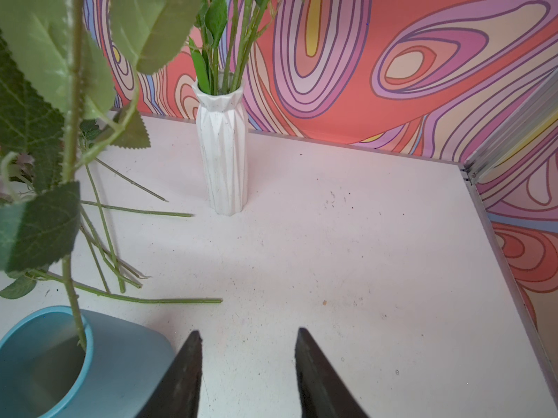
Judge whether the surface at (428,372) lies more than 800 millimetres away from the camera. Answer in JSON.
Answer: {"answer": false}
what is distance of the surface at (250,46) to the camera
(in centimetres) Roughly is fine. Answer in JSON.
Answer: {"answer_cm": 27}
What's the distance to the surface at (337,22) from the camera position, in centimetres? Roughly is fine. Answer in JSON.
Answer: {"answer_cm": 48}
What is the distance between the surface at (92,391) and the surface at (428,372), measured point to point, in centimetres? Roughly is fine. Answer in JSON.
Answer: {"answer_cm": 43}
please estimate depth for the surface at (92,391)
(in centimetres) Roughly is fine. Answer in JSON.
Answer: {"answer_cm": 15}
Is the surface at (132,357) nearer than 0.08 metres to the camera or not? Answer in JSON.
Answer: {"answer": false}
